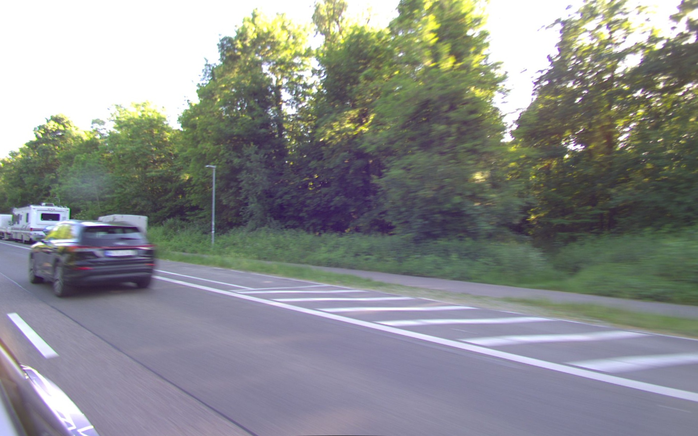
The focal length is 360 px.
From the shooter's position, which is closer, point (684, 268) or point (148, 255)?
point (148, 255)

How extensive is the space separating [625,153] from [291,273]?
854 inches

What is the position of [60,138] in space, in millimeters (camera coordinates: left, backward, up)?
(46870, -59986, 12524)

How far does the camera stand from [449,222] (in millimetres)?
14402

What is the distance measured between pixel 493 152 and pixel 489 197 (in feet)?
7.20

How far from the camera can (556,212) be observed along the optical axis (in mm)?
28577

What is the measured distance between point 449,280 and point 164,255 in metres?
8.37

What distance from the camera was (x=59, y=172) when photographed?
4999 cm

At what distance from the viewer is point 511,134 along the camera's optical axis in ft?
45.6

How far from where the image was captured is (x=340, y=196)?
2293 centimetres

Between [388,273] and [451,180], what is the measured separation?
15.9 feet

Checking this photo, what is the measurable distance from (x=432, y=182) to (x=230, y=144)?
20.6 metres

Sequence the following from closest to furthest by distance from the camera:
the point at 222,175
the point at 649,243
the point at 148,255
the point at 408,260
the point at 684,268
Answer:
1. the point at 148,255
2. the point at 684,268
3. the point at 408,260
4. the point at 649,243
5. the point at 222,175

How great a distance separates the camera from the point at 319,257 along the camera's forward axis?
1589 centimetres

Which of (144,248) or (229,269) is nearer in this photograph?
(144,248)

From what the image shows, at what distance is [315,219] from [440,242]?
1193cm

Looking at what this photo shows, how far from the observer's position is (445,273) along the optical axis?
1190cm

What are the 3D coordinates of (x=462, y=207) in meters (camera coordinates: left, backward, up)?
(-4.57, -13.92, 0.36)

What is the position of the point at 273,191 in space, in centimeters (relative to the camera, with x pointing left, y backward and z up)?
(520, -2686, 181)

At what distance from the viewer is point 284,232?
22.9m

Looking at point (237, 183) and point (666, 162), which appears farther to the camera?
point (237, 183)

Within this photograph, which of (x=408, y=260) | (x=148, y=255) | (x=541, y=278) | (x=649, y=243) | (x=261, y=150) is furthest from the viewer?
(x=261, y=150)

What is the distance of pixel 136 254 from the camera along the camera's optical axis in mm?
6381
